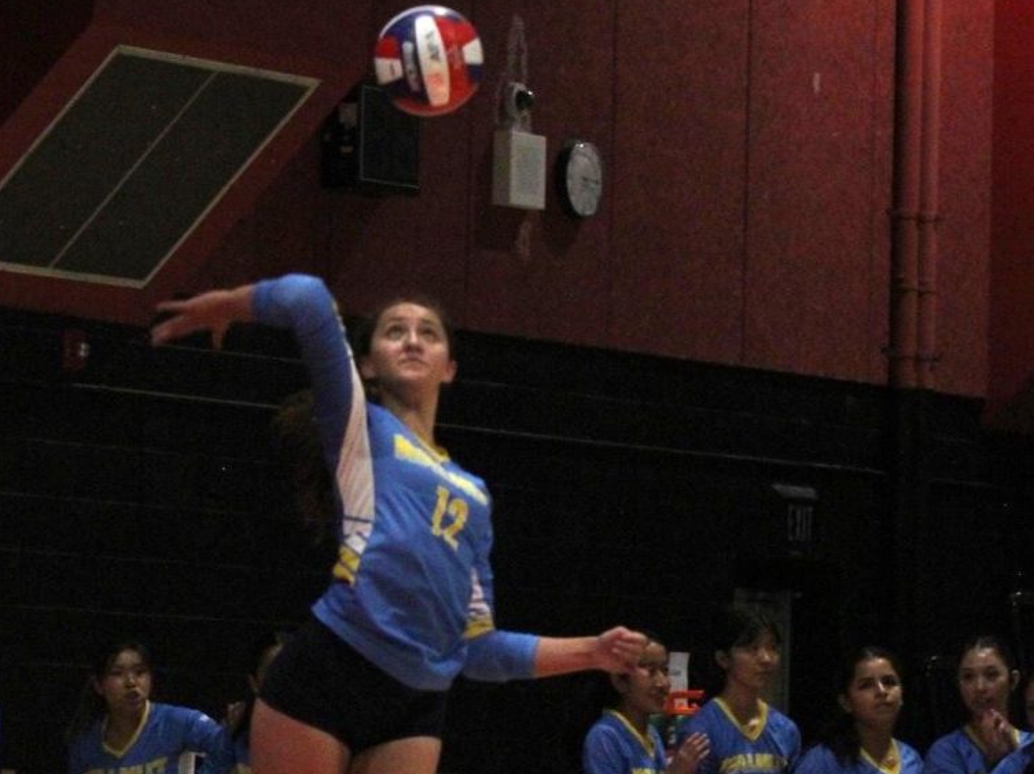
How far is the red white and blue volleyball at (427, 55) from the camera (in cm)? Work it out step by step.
Endpoints: (427, 5), (427, 117)
Actual span ≈ 27.0 cm
Span in the image = 117 − 5 = 112 px
Focal length ≈ 4820 px
Distance from the camera = focal length × actual span / span in the image = 4820 × 27.0 / 112 = 1162.0 cm
